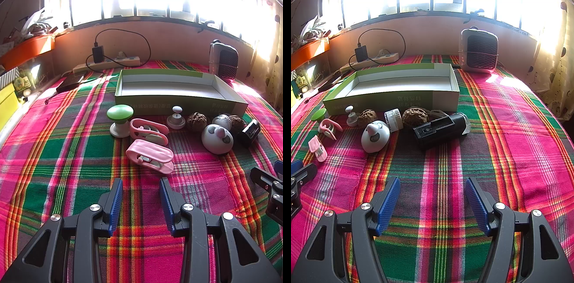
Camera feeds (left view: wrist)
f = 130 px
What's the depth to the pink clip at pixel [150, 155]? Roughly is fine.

The pink clip at pixel [150, 155] sits about 123 mm away.

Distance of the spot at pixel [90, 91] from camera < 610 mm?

yes

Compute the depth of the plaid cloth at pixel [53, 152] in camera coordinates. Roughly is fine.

It's 157 mm away.

